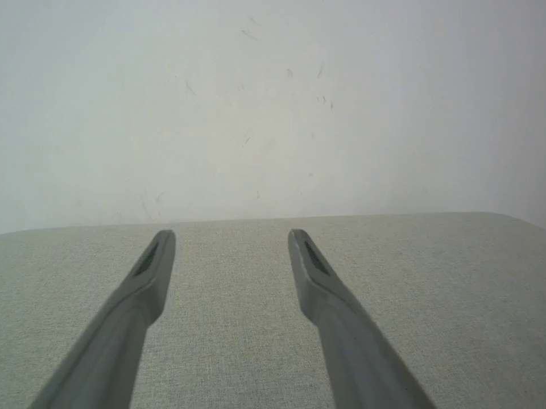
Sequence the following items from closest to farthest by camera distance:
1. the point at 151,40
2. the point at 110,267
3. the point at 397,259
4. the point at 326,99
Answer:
the point at 110,267 < the point at 397,259 < the point at 151,40 < the point at 326,99

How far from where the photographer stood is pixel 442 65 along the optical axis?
24.18 inches

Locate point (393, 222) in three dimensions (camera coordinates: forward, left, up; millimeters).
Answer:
(504, -205, -30)

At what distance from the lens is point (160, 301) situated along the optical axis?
8.0cm

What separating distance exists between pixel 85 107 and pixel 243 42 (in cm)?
32.5

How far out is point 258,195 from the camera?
25.84 inches

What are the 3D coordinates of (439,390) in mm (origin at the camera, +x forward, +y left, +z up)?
(239, -135, -152)

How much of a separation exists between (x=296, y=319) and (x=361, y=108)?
49.1 cm

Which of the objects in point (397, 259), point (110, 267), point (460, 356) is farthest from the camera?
point (397, 259)

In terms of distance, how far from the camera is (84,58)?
455mm

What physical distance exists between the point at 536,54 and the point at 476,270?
610 millimetres

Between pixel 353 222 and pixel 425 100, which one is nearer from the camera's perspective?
pixel 353 222

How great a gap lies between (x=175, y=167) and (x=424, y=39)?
0.58 meters

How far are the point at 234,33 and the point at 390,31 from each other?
12.20 inches

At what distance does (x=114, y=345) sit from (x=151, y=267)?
0.03 metres

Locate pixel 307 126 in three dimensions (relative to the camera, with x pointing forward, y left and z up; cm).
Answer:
(60.8, -7.4, 16.7)

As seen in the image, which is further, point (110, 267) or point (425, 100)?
point (425, 100)

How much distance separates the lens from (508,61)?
64.5 cm

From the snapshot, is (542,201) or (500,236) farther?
(542,201)

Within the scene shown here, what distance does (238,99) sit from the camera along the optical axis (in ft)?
1.80

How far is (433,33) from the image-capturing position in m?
0.58

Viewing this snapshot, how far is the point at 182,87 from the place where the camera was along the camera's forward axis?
0.52 metres

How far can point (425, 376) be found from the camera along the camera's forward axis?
0.25m
